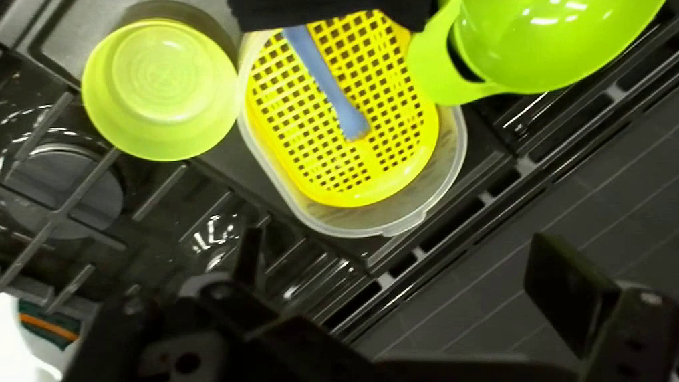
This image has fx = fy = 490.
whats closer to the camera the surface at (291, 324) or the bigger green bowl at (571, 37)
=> surface at (291, 324)
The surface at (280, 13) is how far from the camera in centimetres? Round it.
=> 29
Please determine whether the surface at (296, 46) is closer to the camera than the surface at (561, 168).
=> yes
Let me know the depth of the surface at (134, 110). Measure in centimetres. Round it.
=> 41
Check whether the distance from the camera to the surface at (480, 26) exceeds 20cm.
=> yes
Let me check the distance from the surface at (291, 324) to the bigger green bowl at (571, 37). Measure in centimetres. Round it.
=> 45
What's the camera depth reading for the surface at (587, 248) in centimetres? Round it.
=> 70
